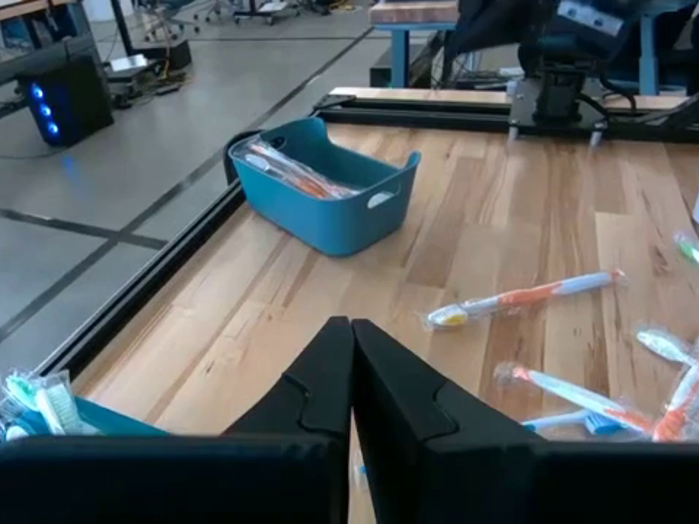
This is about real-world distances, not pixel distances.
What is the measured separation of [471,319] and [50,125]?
139.69 inches

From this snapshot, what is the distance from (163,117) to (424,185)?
133.56 inches

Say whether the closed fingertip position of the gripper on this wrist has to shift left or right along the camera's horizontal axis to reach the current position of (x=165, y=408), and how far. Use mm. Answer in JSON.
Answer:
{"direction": "left", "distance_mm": 145}

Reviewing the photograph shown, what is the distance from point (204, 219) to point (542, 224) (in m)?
0.39

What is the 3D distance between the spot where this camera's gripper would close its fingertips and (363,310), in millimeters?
328

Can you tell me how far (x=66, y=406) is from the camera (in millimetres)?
263

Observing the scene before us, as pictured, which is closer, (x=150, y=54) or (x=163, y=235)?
(x=163, y=235)

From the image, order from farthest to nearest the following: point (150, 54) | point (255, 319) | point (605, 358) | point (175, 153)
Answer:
point (150, 54) → point (175, 153) → point (255, 319) → point (605, 358)

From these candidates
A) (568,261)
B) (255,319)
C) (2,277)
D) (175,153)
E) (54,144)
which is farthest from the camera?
(54,144)

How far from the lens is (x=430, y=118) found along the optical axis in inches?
29.87

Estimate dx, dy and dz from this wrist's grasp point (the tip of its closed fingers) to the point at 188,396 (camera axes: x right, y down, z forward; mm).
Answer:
(-129, 88, 256)

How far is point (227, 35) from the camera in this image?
522.5 centimetres

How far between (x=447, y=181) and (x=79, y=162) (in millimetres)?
3008

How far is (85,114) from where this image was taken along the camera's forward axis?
10.540 ft

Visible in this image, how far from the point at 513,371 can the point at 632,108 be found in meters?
0.53

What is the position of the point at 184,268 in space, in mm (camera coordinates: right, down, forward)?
(-181, 7, 502)

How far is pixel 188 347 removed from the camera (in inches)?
16.07

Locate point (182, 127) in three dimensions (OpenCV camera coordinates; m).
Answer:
(-1.198, -0.966, 3.288)

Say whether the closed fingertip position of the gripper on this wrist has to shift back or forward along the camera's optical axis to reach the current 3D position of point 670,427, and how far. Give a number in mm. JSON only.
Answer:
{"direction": "forward", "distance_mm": 194}

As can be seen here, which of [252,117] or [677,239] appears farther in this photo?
[252,117]

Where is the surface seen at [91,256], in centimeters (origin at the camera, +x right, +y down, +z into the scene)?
(-117.2, -2.3, 203.4)

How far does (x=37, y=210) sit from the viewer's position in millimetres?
2432

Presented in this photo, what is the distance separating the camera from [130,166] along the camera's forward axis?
9.171 feet

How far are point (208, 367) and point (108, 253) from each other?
1915 mm

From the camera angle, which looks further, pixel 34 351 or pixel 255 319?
pixel 34 351

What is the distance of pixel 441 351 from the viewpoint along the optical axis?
39.4 centimetres

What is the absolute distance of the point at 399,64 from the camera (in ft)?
5.79
